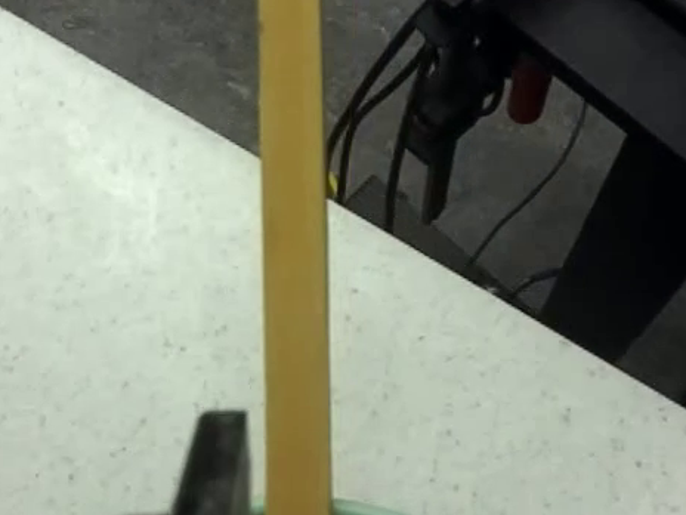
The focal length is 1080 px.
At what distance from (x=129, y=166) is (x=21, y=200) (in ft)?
0.129

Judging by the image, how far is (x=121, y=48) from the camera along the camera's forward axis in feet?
4.489

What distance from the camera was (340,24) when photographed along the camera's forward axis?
1380 millimetres

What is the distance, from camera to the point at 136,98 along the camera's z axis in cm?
39.0

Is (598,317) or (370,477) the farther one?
(598,317)

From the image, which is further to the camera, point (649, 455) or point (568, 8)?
point (568, 8)

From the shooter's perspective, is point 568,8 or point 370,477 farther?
point 568,8

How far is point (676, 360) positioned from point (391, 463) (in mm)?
966

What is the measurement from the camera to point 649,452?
1.116ft

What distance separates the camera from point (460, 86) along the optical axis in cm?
51.0

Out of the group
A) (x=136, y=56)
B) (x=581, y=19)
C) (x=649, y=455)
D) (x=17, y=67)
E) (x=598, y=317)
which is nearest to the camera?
(x=649, y=455)

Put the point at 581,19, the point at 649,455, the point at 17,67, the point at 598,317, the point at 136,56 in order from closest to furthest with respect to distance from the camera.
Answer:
the point at 649,455, the point at 17,67, the point at 581,19, the point at 598,317, the point at 136,56

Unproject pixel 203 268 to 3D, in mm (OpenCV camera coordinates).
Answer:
(-47, 4, 367)

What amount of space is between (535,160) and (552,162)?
0.064 feet

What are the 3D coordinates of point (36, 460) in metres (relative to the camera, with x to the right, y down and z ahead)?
(-0.099, 0.066, 0.347)

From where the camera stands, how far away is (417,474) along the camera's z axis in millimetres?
341

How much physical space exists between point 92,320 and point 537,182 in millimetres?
1018

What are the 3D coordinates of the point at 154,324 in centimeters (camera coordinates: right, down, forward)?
(-6.3, 2.3, 36.1)

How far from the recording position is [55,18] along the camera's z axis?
138.2 centimetres

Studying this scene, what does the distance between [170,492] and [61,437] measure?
0.041m

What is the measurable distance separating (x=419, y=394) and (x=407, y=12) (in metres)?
1.091

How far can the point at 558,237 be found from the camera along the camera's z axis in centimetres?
129.8

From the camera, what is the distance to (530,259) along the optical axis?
1.291m
